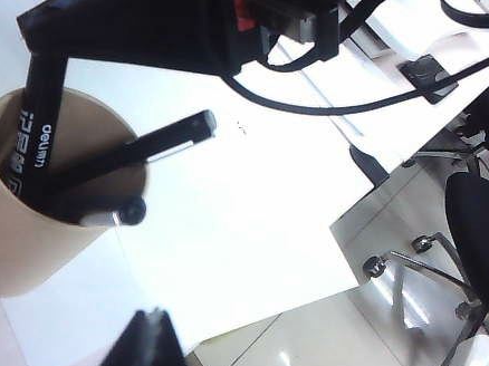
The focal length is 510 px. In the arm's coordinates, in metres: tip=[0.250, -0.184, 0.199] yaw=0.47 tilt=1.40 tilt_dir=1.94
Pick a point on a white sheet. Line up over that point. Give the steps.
White sheet: pixel (205, 223)
Spot straight below the gripper: below the picture
Offset right in the picture: about 0.112 m
Offset up in the picture: about 0.185 m
Picture right, in the arm's axes = (cos(yaw), sin(yaw)) = (cos(0.47), sin(0.47)) = (0.892, 0.453)
Picture up, in the arm's axes = (-sin(yaw), cos(yaw)) = (-0.453, 0.892)
Move = offset right * picture right + offset up * picture up = 0.112 * (0.892, 0.453) + 0.185 * (-0.453, 0.892) = (0.016, 0.216) m
Goal = tip + move = (0.250, -0.184) + (0.016, 0.216) = (0.266, 0.032) m
Distance to move = sqrt(0.016^2 + 0.216^2) = 0.217 m
Already lined up (within 0.02 m)? 0.217 >= 0.02, so no
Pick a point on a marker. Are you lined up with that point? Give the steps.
Marker: pixel (38, 129)
Spot straight below the gripper: below the picture
Offset right in the picture: about -0.027 m
Offset up in the picture: about 0.113 m
Picture right, in the arm's axes = (cos(yaw), sin(yaw)) = (cos(0.47), sin(0.47)) = (0.892, 0.453)
Picture up, in the arm's axes = (-sin(yaw), cos(yaw)) = (-0.453, 0.892)
Move = offset right * picture right + offset up * picture up = -0.027 * (0.892, 0.453) + 0.113 * (-0.453, 0.892) = (-0.075, 0.089) m
Goal = tip + move = (0.250, -0.184) + (-0.075, 0.089) = (0.175, -0.095) m
Distance to move = sqrt((-0.075)^2 + 0.089^2) = 0.116 m
Lined up (within 0.02 m)? 0.116 >= 0.02, so no
